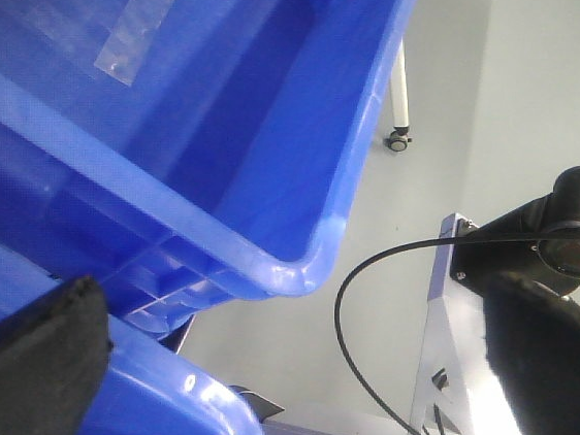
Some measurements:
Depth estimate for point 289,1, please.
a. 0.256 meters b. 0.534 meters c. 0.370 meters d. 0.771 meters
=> b
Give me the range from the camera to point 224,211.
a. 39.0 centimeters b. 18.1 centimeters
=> a
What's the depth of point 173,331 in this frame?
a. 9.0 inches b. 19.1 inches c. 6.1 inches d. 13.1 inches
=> d
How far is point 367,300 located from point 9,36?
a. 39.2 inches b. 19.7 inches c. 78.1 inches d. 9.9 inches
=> a
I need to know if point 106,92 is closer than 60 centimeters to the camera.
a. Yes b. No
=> a
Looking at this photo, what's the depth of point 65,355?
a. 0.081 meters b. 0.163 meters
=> a
